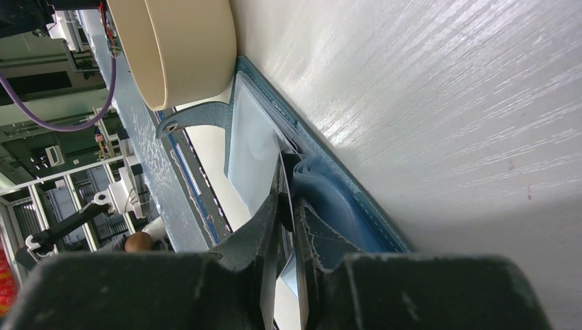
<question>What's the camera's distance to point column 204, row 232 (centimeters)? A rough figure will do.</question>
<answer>Point column 204, row 232 has a depth from the camera of 38 cm.</answer>
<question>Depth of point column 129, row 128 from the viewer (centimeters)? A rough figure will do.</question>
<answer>The depth of point column 129, row 128 is 71 cm.</answer>
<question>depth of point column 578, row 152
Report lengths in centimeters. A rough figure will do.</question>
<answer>Point column 578, row 152 has a depth from the camera of 6 cm.</answer>
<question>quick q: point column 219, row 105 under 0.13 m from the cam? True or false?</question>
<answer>False.</answer>
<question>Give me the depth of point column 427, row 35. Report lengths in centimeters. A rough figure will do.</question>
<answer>Seen from the camera, point column 427, row 35 lies at a depth of 8 cm.</answer>
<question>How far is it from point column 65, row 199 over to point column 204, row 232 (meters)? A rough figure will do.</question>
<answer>From point column 65, row 199 to point column 204, row 232 it is 4.10 m.</answer>
